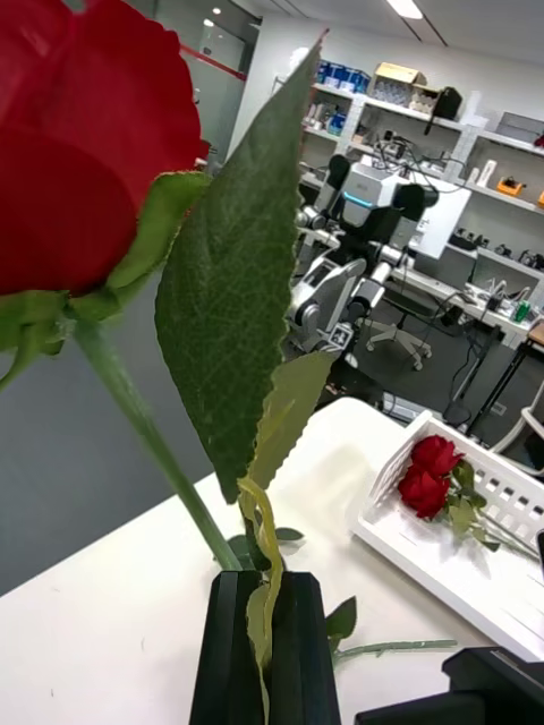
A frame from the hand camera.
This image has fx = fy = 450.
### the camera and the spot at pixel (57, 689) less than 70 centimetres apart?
Yep.

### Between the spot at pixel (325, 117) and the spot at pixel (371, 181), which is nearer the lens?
The spot at pixel (371, 181).

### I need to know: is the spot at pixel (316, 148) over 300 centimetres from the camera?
Yep.

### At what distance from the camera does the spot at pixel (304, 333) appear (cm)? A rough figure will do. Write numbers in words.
Two hundred nineteen centimetres.

